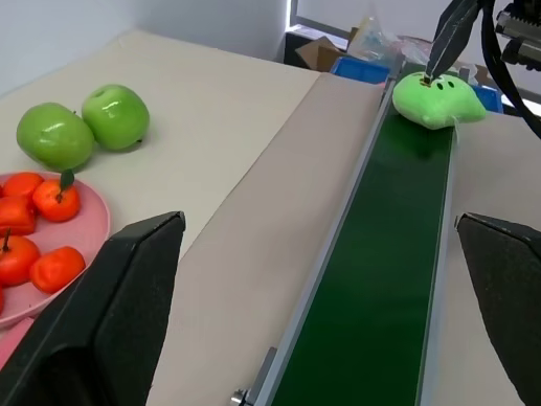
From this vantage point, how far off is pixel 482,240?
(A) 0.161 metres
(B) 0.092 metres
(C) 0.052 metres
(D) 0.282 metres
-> (B) 0.092 metres
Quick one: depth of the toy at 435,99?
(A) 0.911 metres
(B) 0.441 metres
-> (B) 0.441 metres
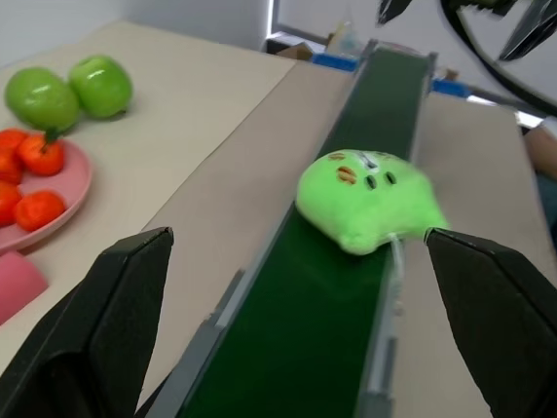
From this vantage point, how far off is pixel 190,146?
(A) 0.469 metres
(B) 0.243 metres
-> (A) 0.469 metres
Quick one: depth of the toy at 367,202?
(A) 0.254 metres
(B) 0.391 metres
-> (A) 0.254 metres
